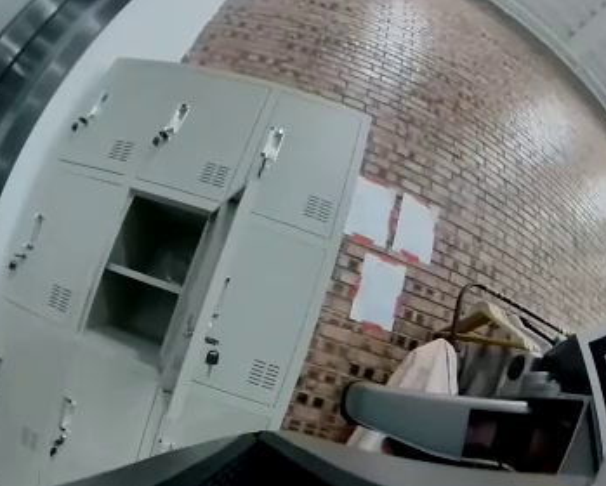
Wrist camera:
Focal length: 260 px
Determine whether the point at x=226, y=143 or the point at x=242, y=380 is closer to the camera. The point at x=242, y=380 is the nearer one.
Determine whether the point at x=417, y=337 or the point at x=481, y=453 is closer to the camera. The point at x=481, y=453 is the nearer one.
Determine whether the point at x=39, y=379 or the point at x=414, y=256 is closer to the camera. The point at x=39, y=379 is the nearer one.
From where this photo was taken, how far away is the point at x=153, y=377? I'd estimate 512 mm.
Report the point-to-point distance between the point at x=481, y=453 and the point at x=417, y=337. approx 1199 mm
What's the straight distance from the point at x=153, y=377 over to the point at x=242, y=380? It comes to 224 mm.
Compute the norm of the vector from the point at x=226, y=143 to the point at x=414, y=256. My estimate is 972 mm.
